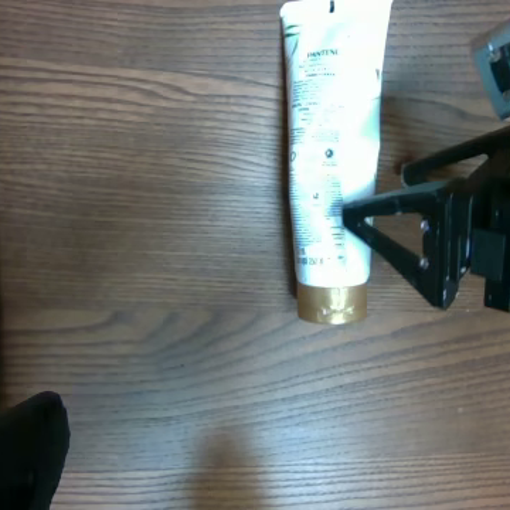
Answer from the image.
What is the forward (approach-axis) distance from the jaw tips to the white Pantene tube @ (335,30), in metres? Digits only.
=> 0.243
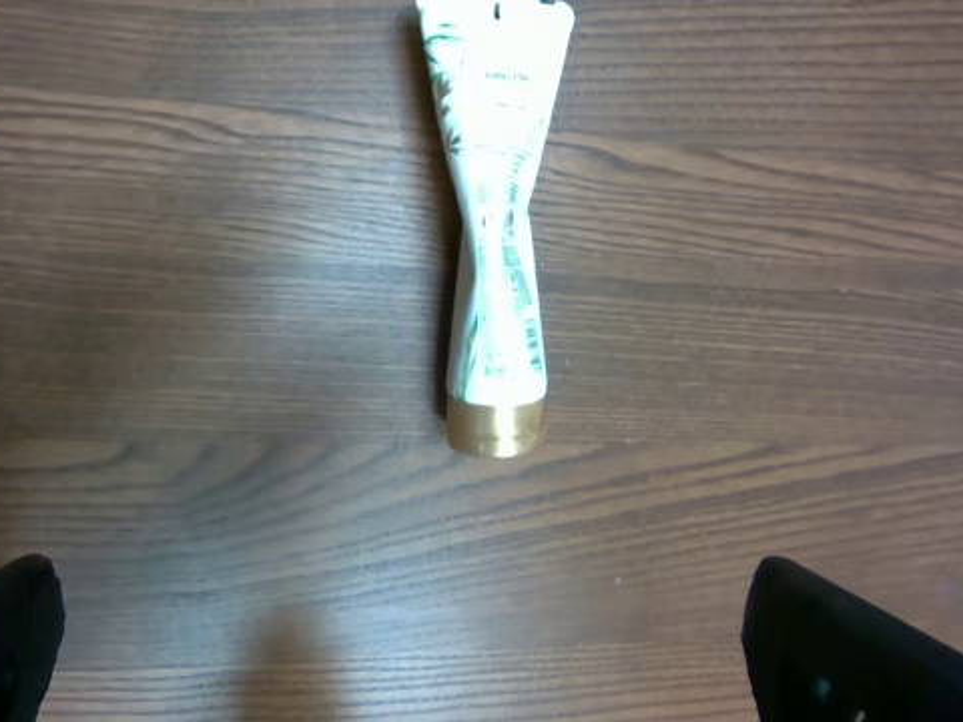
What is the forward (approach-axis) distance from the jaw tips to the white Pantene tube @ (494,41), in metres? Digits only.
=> 0.245
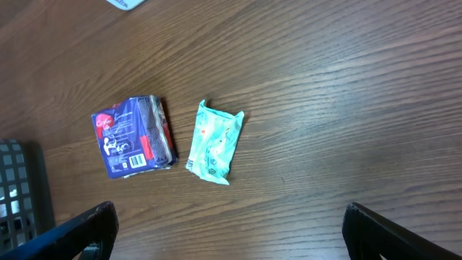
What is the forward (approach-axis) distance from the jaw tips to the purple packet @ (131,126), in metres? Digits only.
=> 0.270
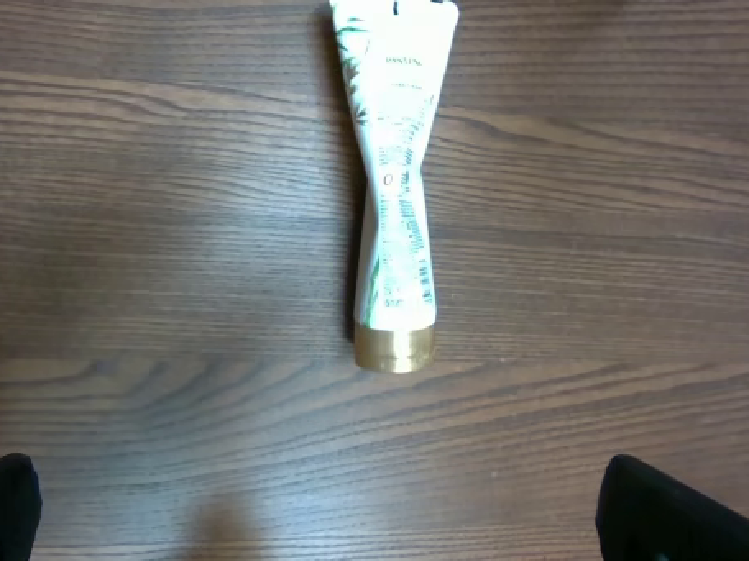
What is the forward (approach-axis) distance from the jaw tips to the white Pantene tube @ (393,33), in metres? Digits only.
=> 0.245
